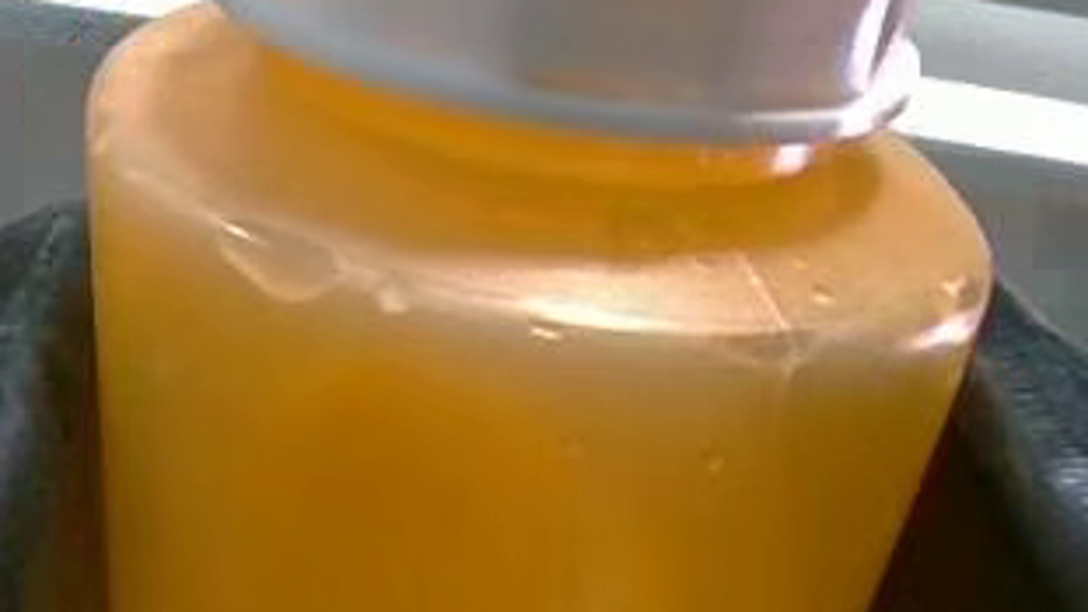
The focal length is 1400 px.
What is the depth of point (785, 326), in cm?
6.1
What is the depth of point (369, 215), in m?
0.062
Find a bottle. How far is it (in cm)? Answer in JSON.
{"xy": [544, 302], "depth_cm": 6.0}
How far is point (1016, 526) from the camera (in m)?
0.065
